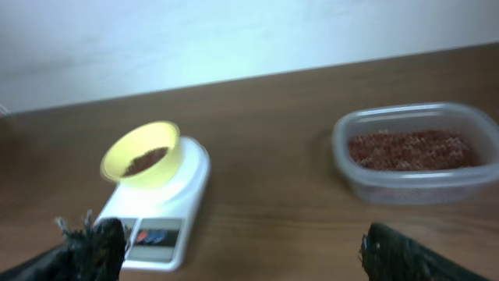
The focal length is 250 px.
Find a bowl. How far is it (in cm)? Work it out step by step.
Pixel: (157, 135)
Opposite edges: (105, 154), (181, 154)
Span in pixels = 181 - 105 = 76 px
Actual span: about 12.1 cm
Distance from the camera = focal length * actual span / span in pixels = 250 * 12.1 / 76 = 39.8 cm
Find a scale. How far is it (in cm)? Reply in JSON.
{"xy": [157, 211], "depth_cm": 36.0}
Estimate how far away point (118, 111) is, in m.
0.69
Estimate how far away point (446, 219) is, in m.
0.28
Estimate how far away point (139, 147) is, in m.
0.43
